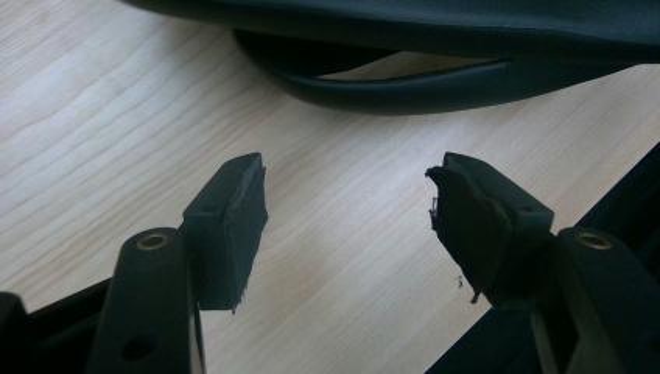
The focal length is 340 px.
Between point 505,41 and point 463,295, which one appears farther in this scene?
point 463,295

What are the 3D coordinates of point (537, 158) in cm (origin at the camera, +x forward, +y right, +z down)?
(21.1, 13.2, -1.8)

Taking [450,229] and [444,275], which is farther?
[444,275]

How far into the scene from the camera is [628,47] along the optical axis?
0.120 meters

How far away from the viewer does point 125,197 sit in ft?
0.562

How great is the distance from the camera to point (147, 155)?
173mm

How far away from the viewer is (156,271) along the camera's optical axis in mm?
65

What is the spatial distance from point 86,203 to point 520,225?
18.9 centimetres

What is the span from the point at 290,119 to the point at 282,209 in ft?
0.163

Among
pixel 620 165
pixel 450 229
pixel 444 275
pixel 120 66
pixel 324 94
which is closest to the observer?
pixel 450 229

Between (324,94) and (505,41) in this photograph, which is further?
(324,94)

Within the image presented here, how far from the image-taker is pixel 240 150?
18.0 cm

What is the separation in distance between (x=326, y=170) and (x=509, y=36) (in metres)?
0.106

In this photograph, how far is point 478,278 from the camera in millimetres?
86

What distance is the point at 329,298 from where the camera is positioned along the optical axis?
190 mm

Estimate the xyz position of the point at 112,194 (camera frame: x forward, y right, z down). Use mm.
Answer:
(170, -110, 4)

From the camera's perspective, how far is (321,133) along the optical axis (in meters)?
0.188

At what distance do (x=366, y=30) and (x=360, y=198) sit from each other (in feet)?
0.322

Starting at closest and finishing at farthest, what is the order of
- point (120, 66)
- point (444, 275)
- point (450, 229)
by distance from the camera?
1. point (450, 229)
2. point (120, 66)
3. point (444, 275)

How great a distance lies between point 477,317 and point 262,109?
0.177m

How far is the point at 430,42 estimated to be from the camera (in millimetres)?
116

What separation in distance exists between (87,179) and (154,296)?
5.63 inches

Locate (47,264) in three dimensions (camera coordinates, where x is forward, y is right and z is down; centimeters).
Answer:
(16.5, -13.9, 3.9)
